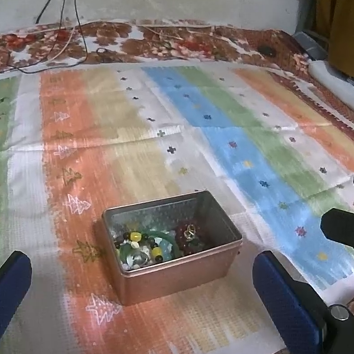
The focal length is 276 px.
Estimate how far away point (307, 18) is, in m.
1.128
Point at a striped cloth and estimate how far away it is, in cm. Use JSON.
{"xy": [92, 134], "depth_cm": 53.4}
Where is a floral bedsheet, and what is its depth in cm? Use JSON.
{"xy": [137, 36], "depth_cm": 99.0}
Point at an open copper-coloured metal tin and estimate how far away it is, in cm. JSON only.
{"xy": [177, 273], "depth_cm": 27.3}
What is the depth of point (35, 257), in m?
0.312
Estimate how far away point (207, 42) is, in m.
1.036
